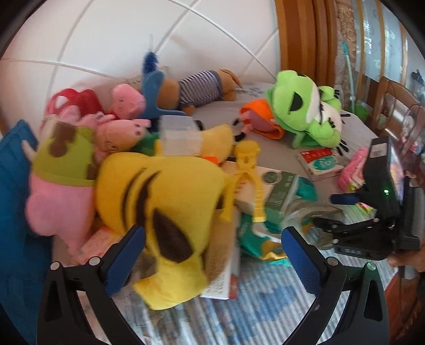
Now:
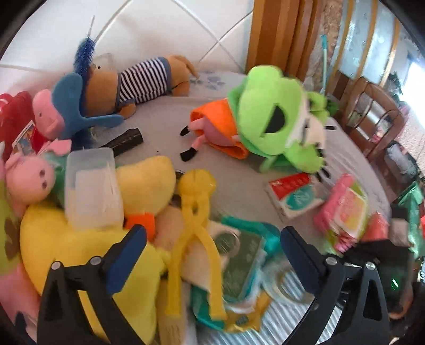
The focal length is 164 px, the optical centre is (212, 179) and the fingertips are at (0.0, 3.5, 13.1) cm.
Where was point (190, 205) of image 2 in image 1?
[243, 158]
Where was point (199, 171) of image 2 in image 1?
[249, 140]
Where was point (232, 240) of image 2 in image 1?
[275, 176]
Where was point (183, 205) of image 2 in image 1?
[238, 158]
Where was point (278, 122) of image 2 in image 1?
[297, 103]
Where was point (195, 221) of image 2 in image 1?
[246, 166]
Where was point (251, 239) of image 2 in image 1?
[289, 175]
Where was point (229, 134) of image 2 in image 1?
[268, 119]
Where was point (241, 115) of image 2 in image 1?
[274, 102]
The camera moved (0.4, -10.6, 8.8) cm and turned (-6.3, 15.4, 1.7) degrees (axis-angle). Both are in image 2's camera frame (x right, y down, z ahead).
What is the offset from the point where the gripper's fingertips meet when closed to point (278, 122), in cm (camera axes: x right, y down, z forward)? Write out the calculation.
Match in image 1: (297, 103)
Lens distortion: too large to triangulate
Depth ≈ 18.6 cm
Right of the camera ≈ 8.4 cm
Down from the camera ≈ -7.3 cm
Offset = (right, down, depth) - fingertips = (8.4, -7.3, 18.6) - (0.0, 3.5, 13.1) = (8.4, -10.8, 5.5) cm
Would closing now pinch that exact spot? no
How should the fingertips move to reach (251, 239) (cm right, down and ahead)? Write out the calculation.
Match in image 1: (289, 175)
Lens distortion: too large to triangulate
Depth ≈ 16.5 cm
Right of the camera ≈ 4.3 cm
Down from the camera ≈ 6.5 cm
Offset = (right, down, depth) - fingertips = (4.3, 6.5, 16.5) - (0.0, 3.5, 13.1) = (4.3, 3.0, 3.4) cm
Would closing now pinch that exact spot? no
